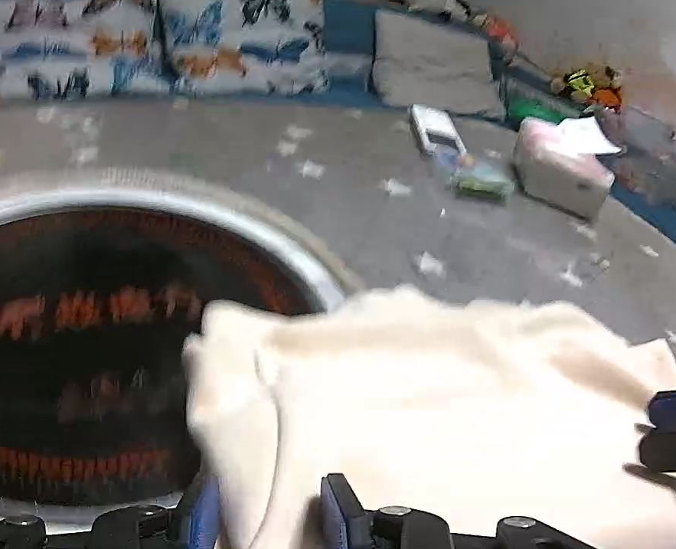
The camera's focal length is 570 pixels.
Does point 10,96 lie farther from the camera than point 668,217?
no
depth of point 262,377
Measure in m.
0.21 m
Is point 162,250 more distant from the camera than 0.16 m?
yes
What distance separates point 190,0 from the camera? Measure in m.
1.77 m
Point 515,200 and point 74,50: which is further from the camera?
point 74,50
